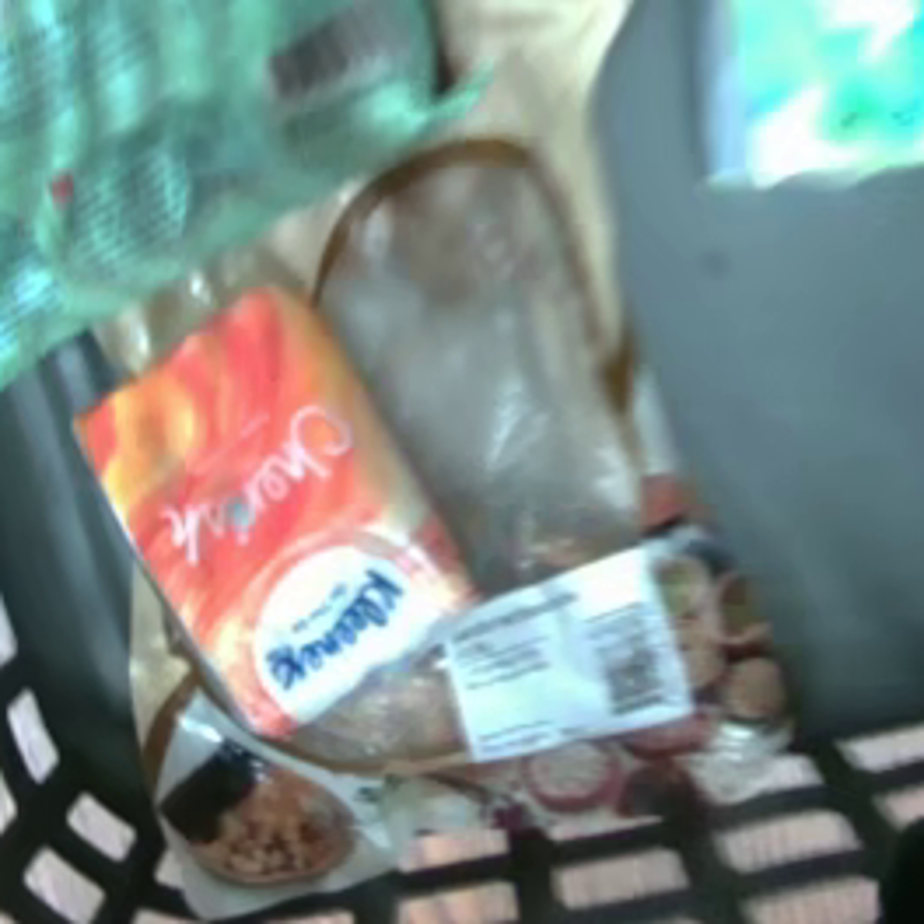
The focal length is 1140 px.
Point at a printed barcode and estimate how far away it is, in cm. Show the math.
Location: (351, 40)
Opposite edges: (274, 85), (383, 22)
Apparent size = √((383 - 274)² + (85 - 22)²) = 126 px
Real size ≈ 2.3 cm
Distance = focal length × real size / apparent size = 1140 × 2.3 / 126 = 20.8 cm
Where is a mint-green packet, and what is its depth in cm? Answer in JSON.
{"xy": [141, 82], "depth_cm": 21.7}
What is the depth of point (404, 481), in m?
0.219
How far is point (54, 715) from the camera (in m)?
0.274
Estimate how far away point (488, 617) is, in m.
0.239
